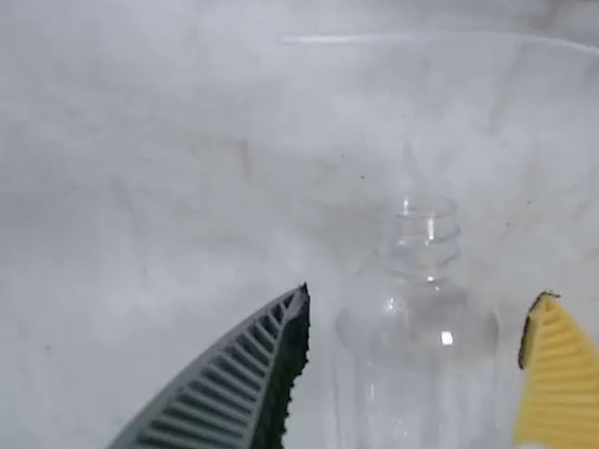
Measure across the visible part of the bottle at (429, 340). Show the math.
Actual size ≈ 4.9 cm
Edges: (335, 340), (497, 340)
Apparent size = 497 − 335 = 162 px
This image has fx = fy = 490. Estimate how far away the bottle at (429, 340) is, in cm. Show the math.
Depth = focal length × actual size ÷ apparent size = 490 × 4.9 ÷ 162 = 14.8 cm
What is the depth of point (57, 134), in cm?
12.6
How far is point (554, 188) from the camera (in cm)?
13.1
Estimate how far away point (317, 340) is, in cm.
14.7
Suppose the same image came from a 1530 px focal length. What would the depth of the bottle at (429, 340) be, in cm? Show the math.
Depth = focal length × actual size ÷ apparent size = 1530 × 4.9 ÷ 162 = 46.3 cm
